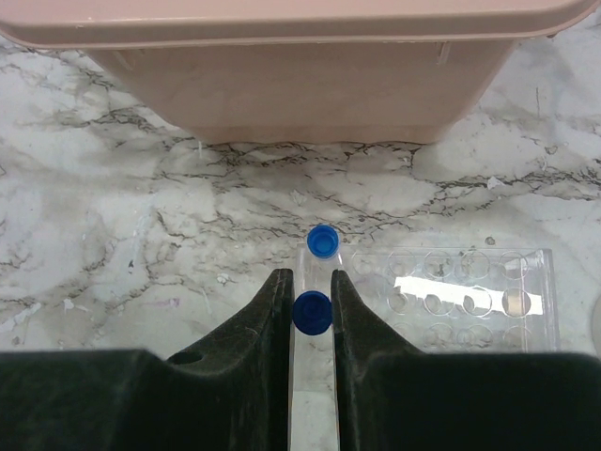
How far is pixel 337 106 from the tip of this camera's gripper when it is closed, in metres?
0.090

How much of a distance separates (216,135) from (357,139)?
85mm

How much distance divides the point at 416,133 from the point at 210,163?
134 millimetres

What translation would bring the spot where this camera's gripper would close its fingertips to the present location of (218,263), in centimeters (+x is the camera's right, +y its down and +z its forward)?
(-5.6, 0.4, 10.9)

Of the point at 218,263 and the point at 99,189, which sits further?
the point at 99,189

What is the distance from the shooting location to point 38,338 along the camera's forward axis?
26.3cm

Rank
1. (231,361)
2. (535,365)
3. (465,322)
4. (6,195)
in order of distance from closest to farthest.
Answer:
(535,365) → (231,361) → (465,322) → (6,195)

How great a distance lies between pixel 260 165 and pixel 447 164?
0.120 meters

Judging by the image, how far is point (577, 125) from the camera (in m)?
0.247

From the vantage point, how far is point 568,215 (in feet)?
0.769

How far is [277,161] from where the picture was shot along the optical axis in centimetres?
26.9

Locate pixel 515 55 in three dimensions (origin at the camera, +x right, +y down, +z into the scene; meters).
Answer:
(0.144, -0.114, 0.263)

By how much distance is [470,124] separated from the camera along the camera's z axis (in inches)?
10.09

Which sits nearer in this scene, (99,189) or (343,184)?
(343,184)

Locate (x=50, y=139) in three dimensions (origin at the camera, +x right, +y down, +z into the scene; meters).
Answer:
(-0.175, -0.060, 0.296)

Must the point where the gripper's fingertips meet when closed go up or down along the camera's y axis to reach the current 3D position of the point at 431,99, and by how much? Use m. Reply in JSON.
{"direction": "up", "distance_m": 0.076}

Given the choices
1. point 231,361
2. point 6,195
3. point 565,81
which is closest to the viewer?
point 231,361

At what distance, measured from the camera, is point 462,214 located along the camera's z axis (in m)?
0.244

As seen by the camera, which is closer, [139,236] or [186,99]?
[186,99]

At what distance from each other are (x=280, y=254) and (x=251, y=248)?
0.062ft

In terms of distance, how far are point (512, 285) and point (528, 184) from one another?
0.064 m

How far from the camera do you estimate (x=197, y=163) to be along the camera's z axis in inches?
10.87

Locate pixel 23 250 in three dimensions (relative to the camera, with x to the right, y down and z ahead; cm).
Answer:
(-18.2, 1.6, 27.9)

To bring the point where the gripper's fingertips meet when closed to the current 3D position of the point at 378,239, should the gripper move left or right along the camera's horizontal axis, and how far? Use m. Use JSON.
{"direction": "right", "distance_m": 0.043}

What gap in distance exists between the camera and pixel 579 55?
25.7 centimetres

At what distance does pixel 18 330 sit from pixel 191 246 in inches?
4.75

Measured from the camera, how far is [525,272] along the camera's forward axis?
231 mm
